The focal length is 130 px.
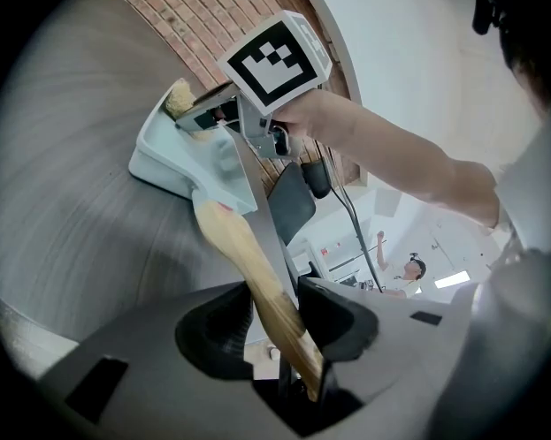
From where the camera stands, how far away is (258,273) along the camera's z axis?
0.274 feet

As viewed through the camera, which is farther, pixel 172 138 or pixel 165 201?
pixel 172 138

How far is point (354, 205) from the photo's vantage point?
39.74 inches

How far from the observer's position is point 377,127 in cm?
11.4

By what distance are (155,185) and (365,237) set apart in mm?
1820

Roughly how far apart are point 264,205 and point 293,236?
0.70 meters

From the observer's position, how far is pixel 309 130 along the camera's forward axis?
0.14m

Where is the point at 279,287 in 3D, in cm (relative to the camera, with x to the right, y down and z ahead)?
(0.3, 4.4, 8.3)

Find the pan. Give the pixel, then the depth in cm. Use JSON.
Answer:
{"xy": [179, 164], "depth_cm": 7.8}

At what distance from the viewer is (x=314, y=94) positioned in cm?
10.4

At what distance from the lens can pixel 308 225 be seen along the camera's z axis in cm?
105.0

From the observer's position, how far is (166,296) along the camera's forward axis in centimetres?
6.2

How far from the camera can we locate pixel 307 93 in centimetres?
10.3

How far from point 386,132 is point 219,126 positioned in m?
0.20

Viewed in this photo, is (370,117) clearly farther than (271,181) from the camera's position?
No

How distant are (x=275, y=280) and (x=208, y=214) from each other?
0.07 metres

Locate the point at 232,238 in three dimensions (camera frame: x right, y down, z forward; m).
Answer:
(-0.030, 0.013, 0.091)

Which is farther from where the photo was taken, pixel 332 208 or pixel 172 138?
pixel 332 208

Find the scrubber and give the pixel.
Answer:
[178,98]
